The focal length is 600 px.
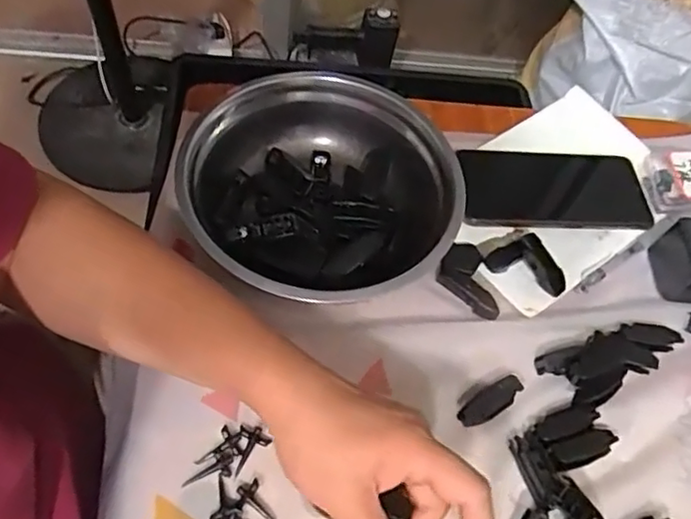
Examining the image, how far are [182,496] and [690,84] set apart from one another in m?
1.063

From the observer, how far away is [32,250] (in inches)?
13.42

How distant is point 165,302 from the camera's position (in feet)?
1.085

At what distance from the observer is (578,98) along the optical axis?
1.889 ft

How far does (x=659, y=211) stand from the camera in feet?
1.709

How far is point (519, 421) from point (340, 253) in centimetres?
17.6

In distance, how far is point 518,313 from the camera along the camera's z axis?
1.525 ft

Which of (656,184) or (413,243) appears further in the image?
(656,184)

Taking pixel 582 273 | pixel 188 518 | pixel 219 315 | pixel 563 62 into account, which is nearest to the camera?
pixel 219 315

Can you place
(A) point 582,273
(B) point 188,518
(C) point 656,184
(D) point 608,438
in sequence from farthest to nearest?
1. (C) point 656,184
2. (A) point 582,273
3. (D) point 608,438
4. (B) point 188,518

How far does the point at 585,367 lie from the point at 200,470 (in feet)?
0.880

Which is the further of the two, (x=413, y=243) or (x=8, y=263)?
(x=413, y=243)

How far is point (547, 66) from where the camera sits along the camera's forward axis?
1.186 meters

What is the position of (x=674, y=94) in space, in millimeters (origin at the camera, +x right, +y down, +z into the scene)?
(581, -292, 1053)

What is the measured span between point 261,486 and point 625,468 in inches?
9.69

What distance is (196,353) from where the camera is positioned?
0.324 metres

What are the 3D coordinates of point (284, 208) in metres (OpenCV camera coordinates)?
(-0.047, -0.040, 0.461)

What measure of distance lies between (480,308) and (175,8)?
144.4 centimetres

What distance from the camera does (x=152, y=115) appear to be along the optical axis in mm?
1269

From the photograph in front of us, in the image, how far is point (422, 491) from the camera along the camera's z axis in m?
0.314

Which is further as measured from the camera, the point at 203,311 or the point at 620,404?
the point at 620,404

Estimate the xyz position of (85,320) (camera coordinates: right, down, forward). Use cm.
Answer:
(-14.9, 3.5, 34.6)

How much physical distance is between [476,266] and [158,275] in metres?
0.250
